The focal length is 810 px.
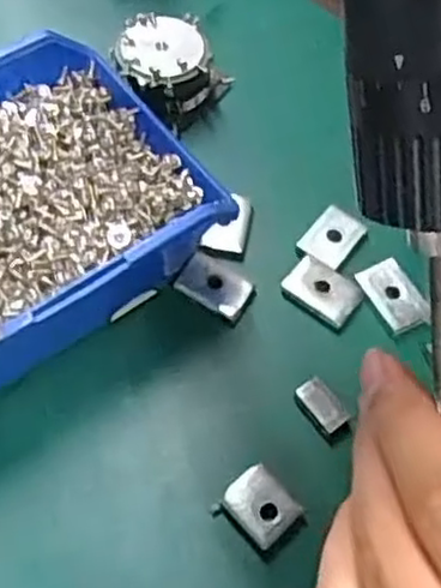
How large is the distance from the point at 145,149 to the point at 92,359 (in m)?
0.083

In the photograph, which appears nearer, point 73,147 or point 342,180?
point 73,147

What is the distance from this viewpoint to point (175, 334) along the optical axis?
0.325 meters

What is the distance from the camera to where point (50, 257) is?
0.928ft

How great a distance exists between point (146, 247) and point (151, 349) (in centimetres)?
6.3

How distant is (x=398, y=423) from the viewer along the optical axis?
0.613 ft

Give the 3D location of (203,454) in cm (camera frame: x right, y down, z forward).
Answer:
(-0.7, 5.6, 30.7)

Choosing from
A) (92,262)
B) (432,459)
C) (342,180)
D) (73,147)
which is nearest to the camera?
(432,459)

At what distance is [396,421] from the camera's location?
18.7 cm

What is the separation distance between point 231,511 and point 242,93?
0.195 m

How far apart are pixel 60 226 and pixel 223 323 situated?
78mm

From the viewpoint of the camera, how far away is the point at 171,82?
0.355 metres

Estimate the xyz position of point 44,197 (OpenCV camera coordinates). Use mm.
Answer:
(-66, -36, 302)

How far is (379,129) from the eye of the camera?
15.2cm

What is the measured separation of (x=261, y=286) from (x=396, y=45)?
0.644 feet

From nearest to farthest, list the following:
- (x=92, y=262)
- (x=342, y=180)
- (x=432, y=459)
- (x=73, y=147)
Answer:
(x=432, y=459) → (x=92, y=262) → (x=73, y=147) → (x=342, y=180)

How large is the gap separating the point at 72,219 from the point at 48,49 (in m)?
0.079

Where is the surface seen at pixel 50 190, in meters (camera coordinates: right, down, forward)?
(-0.064, -0.039, 0.302)

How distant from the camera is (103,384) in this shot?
316mm

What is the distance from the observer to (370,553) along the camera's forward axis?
18.4cm

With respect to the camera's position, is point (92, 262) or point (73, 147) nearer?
point (92, 262)

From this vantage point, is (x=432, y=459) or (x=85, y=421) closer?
(x=432, y=459)

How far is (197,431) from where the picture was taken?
0.312 metres
